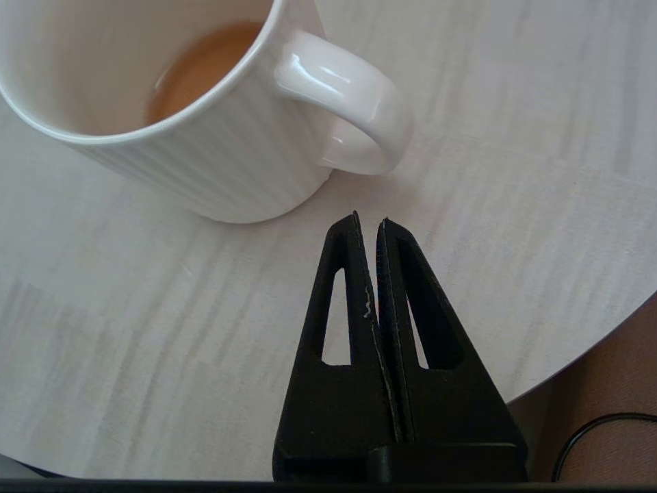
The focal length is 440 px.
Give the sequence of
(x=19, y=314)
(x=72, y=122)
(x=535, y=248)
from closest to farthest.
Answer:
(x=72, y=122)
(x=535, y=248)
(x=19, y=314)

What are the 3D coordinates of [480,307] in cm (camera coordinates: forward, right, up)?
(17.6, 6.1, -2.5)

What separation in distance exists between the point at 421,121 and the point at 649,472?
41.6cm

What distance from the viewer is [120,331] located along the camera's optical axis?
8.10 inches

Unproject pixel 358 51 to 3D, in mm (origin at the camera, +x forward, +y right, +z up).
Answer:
(203, 14, 90)

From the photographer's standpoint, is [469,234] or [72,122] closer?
[72,122]

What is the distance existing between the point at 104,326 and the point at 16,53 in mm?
124

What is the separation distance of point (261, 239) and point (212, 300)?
0.116 feet

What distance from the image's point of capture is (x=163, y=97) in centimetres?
19.5

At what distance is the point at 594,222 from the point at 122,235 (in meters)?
0.21

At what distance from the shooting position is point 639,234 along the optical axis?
16.7 cm

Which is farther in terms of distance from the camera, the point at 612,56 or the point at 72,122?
the point at 612,56

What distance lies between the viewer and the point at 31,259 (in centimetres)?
22.2

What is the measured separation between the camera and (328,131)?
0.526ft

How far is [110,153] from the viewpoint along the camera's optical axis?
0.393 ft

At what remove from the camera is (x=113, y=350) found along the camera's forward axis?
0.672 ft

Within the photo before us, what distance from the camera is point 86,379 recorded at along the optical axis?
0.20 m

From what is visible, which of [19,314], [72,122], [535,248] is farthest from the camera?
[19,314]

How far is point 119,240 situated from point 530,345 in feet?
0.62

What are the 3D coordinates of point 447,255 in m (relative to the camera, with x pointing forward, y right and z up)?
(0.182, 0.050, -0.004)

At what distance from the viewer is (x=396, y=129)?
13.0 cm

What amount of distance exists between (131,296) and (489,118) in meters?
0.18

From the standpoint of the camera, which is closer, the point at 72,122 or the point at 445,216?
the point at 72,122
